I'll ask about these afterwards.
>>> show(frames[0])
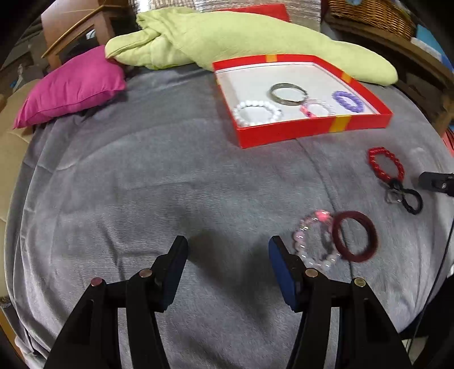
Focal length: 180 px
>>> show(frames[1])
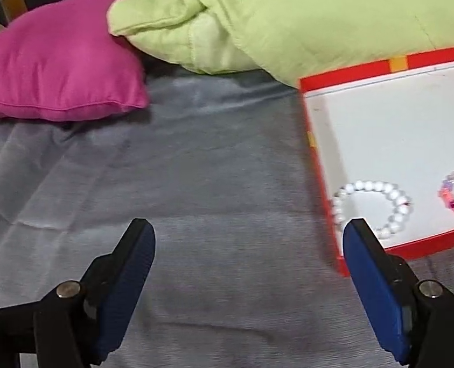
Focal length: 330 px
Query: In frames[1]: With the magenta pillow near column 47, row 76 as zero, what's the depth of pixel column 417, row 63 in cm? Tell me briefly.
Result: Something like -7.4 centimeters.
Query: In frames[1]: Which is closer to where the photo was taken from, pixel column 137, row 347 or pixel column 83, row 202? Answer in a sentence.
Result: The nearer one is pixel column 137, row 347.
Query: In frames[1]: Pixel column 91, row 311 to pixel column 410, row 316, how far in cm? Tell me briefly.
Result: 8.0 centimeters or so.
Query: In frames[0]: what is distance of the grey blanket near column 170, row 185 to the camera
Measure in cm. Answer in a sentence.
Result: It's about 16.7 centimeters away.
